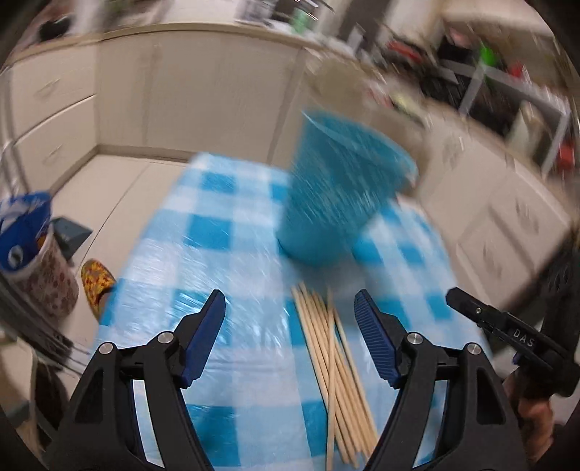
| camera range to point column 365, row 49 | 121.1 cm |
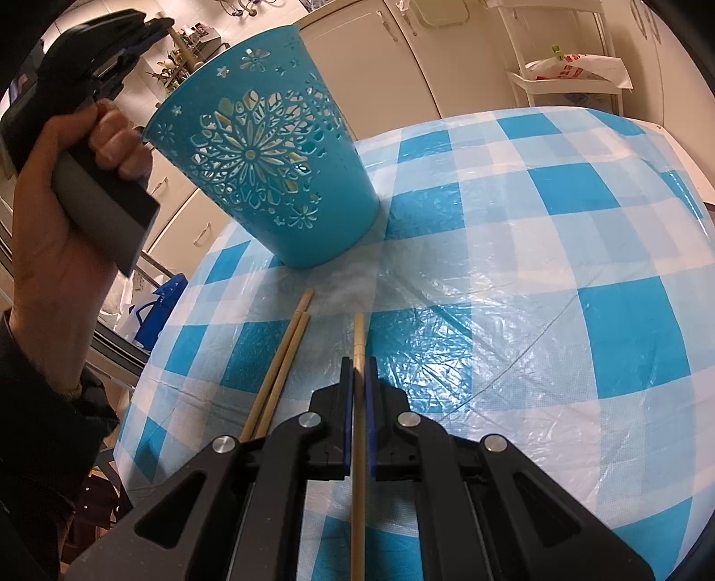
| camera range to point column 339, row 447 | 6.9 cm |
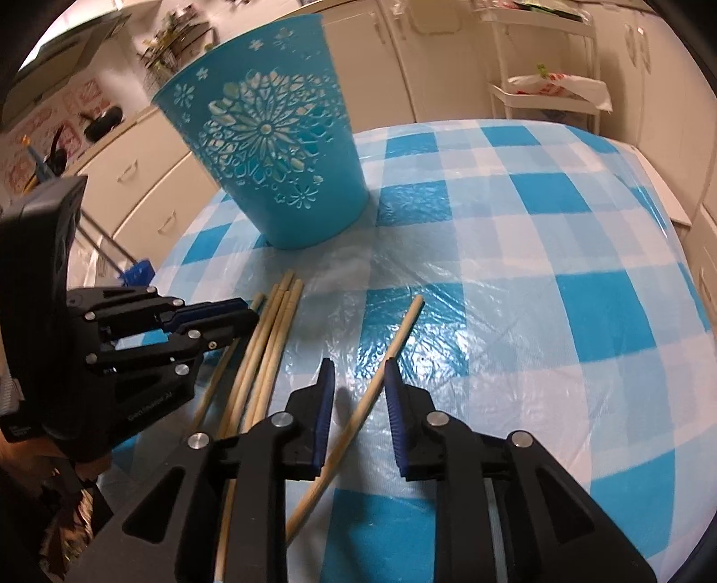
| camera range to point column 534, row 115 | 59.7 cm |
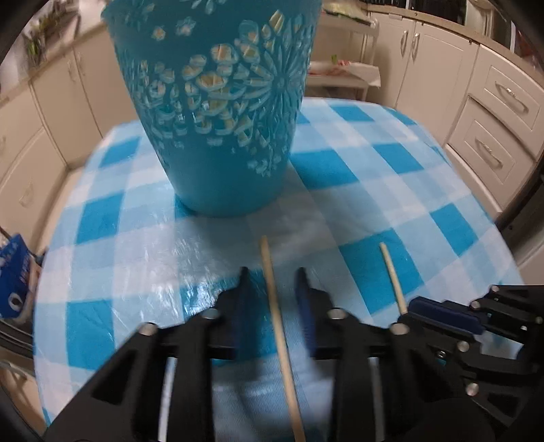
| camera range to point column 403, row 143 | 24.3 cm |
